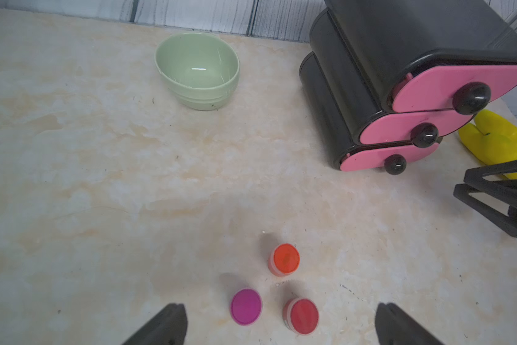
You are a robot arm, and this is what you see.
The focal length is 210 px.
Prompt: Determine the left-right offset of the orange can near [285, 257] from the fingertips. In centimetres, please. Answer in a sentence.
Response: The arm's lateral step to align the jaws with the orange can near [285, 257] is 1.3 centimetres right.

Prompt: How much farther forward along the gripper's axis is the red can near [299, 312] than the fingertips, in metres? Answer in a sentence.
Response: Ignoring sideways offset, the red can near [299, 312] is ahead of the fingertips along the gripper's pointing direction by 0.072 metres.

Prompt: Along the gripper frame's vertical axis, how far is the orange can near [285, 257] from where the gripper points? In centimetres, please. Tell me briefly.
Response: You'd move 7.7 centimetres down.

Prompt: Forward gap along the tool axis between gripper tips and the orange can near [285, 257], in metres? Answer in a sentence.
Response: In the gripper's forward direction, the gap from the tips to the orange can near [285, 257] measures 0.111 metres.

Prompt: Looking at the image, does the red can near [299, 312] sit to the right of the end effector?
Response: yep

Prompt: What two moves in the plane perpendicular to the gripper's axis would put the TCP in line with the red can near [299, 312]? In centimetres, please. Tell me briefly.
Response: You'd move 2.6 centimetres right and 11.0 centimetres down.

